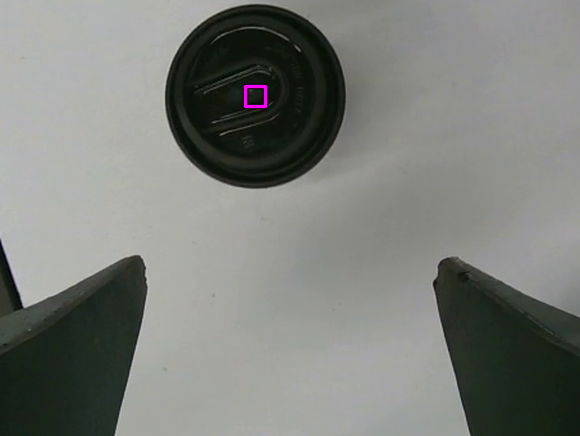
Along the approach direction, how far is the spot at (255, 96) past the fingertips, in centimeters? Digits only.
10.9
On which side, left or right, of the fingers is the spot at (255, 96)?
left
